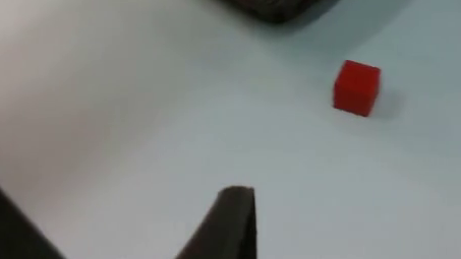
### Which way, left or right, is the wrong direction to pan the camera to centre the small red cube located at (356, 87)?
left

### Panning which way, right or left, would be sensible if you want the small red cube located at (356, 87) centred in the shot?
right

